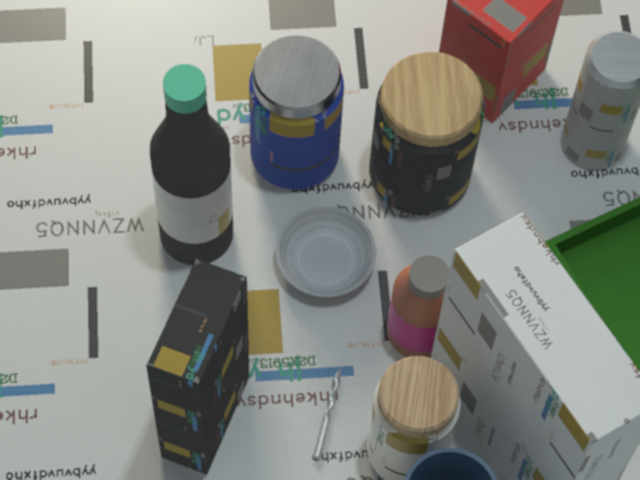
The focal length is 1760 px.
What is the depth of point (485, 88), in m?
1.439
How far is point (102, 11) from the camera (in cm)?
151.4
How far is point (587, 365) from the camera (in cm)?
115.4
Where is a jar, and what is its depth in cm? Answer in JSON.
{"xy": [295, 112], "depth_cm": 133.0}
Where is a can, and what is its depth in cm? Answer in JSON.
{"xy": [604, 101], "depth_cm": 136.0}
